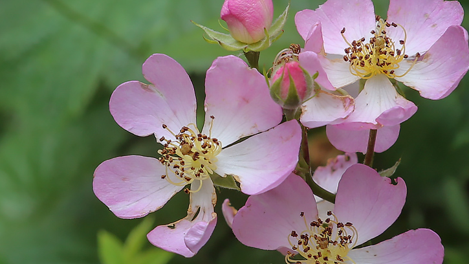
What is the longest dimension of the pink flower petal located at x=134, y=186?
1.8 cm
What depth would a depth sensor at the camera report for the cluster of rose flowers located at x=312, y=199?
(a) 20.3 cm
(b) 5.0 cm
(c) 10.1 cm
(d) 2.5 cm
(a)
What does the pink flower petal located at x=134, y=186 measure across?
1.3 cm
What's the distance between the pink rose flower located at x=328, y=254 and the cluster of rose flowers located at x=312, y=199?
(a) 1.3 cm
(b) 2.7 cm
(a)
